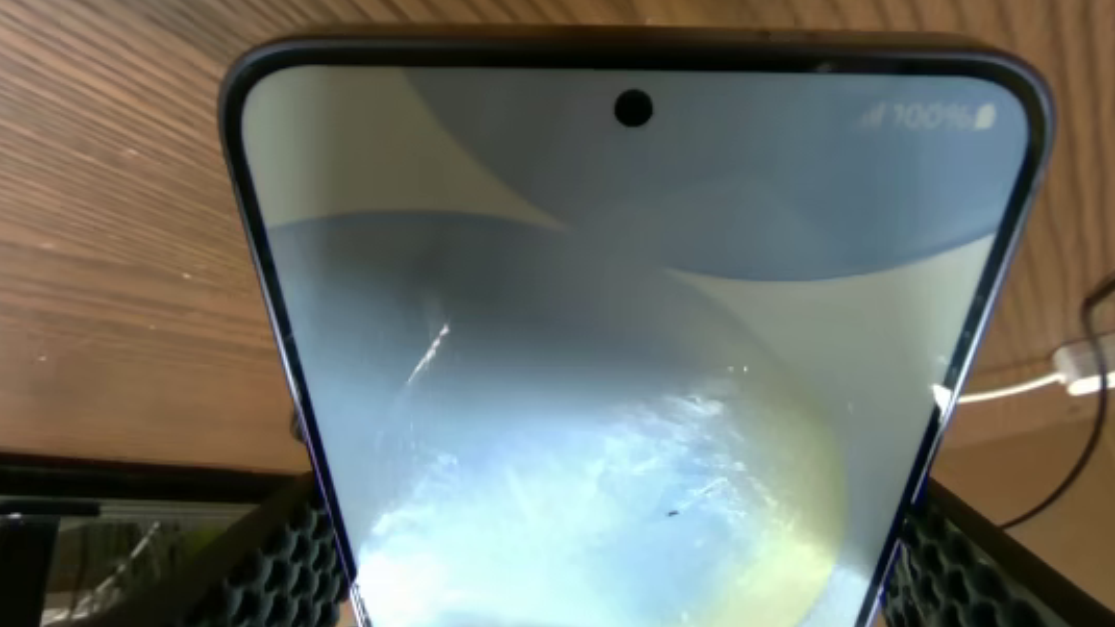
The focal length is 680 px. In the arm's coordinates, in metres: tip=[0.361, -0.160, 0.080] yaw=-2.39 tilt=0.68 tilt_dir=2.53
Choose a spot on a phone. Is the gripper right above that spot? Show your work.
Phone: at (632, 244)
Spot straight below the gripper: (589, 513)
Gap right in the picture ~ 0.008 m
Gap up in the picture ~ 0.039 m
Picture right, in the arm's axes = (cos(yaw), sin(yaw)) = (cos(-2.39), sin(-2.39)) = (-0.731, -0.683)
Picture up, in the arm's axes = (-sin(yaw), cos(yaw)) = (0.683, -0.731)
Move = gap right * picture right + gap up * picture up = 0.008 * (-0.731, -0.683) + 0.039 * (0.683, -0.731) = (0.021, -0.034) m
Target = tip + move = (0.361, -0.160) + (0.021, -0.034) = (0.382, -0.194) m
Distance to move = sqrt(0.021**2 + (-0.034)**2) = 0.040 m
Lined up (within 0.02 m)? 0.040 >= 0.02, so no
